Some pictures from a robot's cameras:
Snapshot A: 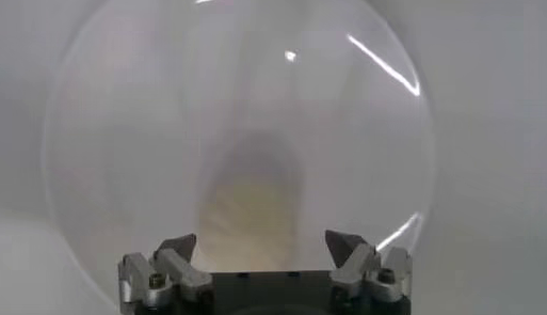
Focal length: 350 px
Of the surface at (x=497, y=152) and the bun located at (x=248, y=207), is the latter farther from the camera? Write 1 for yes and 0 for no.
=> 0
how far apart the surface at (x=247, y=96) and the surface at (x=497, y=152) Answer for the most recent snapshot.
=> 24.8cm.
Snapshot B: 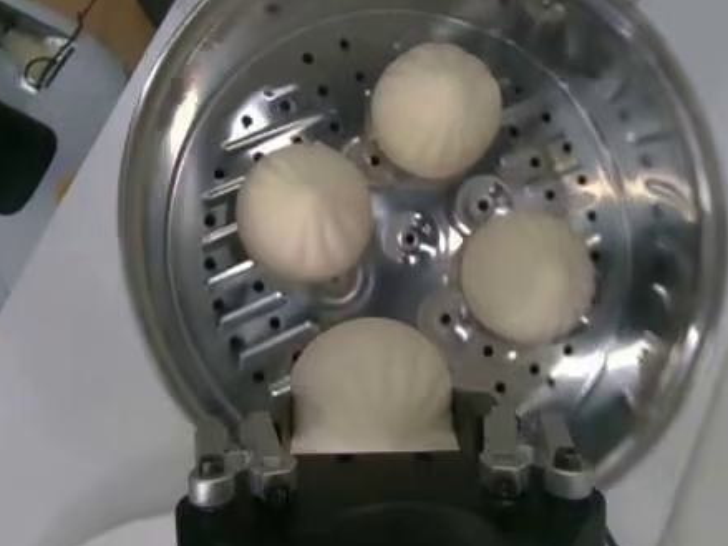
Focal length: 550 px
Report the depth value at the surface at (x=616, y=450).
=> 26.6cm.
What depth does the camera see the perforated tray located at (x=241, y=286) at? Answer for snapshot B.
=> 31.6cm.
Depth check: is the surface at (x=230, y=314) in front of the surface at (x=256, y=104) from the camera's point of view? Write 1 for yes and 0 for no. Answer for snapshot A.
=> 1
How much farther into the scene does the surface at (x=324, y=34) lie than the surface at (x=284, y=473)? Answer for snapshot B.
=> 18.5cm.
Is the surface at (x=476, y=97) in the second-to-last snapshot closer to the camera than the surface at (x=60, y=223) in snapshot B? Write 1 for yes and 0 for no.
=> 1
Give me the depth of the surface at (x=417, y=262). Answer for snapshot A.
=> 32.3cm.
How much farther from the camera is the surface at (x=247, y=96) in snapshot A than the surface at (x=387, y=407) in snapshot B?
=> 8.2cm.
